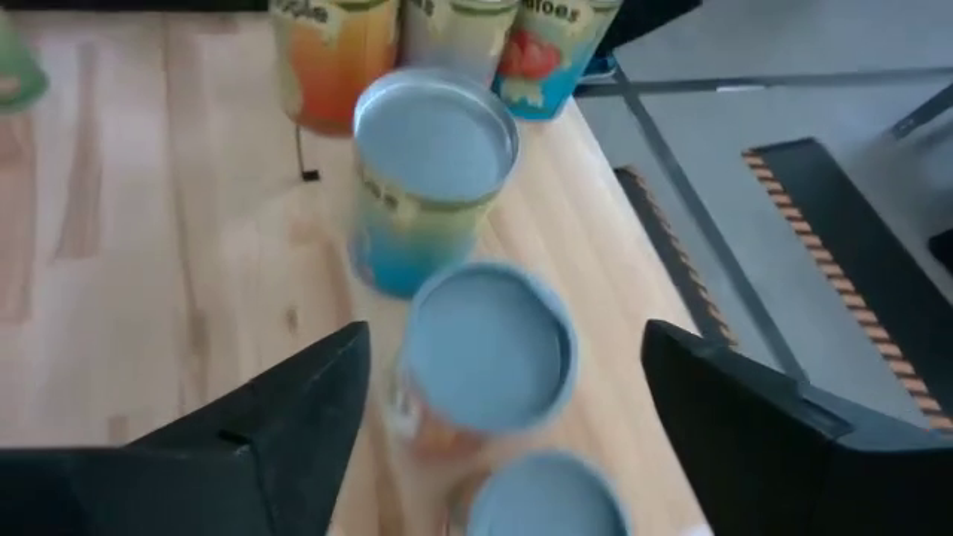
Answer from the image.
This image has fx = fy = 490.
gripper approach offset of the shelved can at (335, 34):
164 millimeters
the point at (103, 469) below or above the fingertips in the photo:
below
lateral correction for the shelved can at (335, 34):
left
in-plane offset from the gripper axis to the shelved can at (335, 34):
78 millimeters left, 79 millimeters up
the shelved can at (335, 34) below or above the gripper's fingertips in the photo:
above
